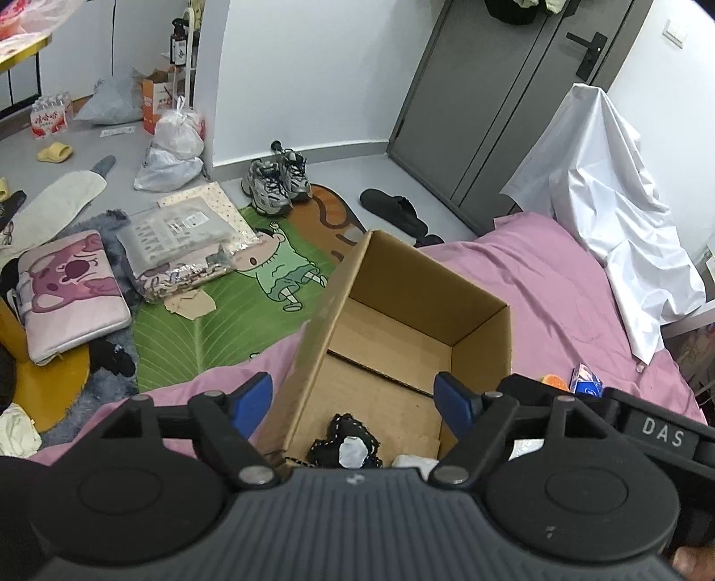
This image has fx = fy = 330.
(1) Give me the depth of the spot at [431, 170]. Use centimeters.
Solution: ~145 cm
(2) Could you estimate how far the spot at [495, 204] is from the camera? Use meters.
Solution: ~1.27 m
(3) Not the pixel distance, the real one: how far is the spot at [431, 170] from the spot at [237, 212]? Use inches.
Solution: ~36 in
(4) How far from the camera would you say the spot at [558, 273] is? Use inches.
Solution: ~21 in
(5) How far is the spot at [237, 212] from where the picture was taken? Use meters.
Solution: ~1.01 m
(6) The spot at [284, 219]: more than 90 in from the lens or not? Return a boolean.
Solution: false
